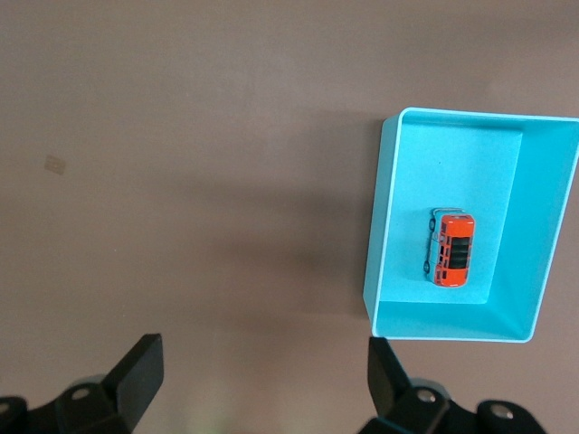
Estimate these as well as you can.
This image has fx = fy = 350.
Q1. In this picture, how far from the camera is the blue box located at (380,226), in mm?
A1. 484 millimeters

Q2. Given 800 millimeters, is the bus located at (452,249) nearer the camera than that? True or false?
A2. true

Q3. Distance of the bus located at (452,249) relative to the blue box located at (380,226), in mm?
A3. 126 millimeters

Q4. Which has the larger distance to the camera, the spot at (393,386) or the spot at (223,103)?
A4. the spot at (223,103)

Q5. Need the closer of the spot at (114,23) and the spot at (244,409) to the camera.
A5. the spot at (114,23)

